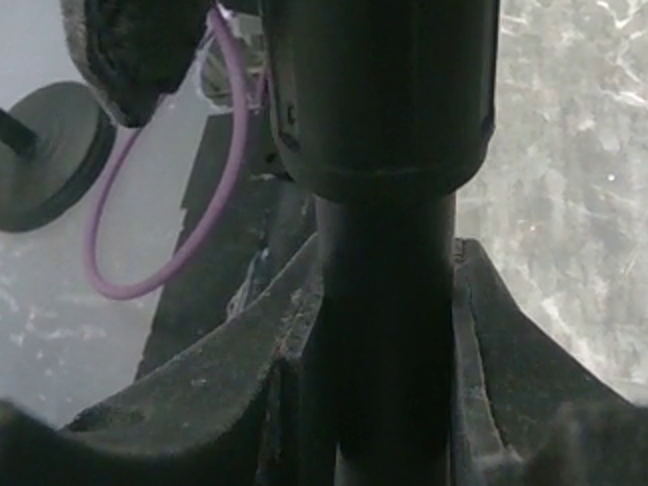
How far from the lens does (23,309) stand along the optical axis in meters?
0.547

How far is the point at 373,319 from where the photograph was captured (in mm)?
103

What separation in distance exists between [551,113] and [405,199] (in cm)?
36.3

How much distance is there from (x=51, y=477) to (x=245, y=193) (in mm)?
467

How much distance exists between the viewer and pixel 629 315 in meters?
0.369

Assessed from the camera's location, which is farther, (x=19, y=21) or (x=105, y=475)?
(x=19, y=21)

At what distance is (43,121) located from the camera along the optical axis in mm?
597

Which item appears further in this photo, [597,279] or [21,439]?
[597,279]

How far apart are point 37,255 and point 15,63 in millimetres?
193

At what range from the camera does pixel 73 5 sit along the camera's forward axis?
79mm

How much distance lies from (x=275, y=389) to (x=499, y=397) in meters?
0.021

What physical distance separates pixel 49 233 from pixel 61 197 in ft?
0.079

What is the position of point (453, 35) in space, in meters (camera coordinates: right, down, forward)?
(0.013, -0.020, 0.083)

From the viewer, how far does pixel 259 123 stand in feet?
1.692

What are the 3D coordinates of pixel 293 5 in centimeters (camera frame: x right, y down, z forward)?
(-0.3, -2.3, 8.4)

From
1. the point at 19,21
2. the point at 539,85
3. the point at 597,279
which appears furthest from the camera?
the point at 19,21

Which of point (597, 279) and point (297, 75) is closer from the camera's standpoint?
point (297, 75)

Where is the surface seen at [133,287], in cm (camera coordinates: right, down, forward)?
(-10.4, 2.3, 50.7)

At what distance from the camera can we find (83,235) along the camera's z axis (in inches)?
21.70

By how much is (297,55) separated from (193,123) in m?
0.473

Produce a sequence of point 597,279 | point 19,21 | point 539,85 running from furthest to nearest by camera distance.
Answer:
point 19,21 → point 539,85 → point 597,279

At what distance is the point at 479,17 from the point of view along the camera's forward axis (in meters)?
0.083

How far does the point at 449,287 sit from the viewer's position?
0.104m
